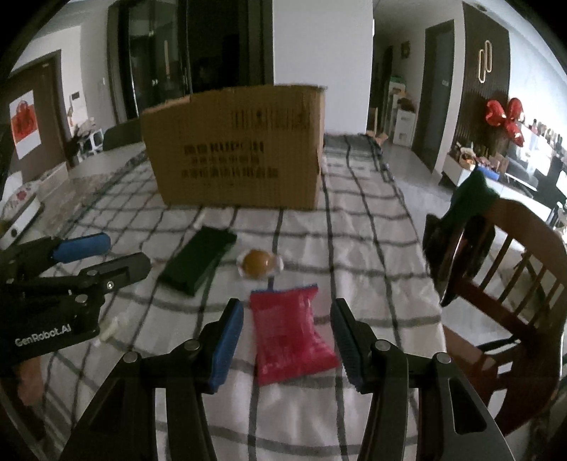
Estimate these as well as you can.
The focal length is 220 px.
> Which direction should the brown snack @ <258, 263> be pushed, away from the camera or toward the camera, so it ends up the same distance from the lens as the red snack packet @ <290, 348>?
Toward the camera
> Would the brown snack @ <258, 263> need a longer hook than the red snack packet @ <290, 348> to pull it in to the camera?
Yes
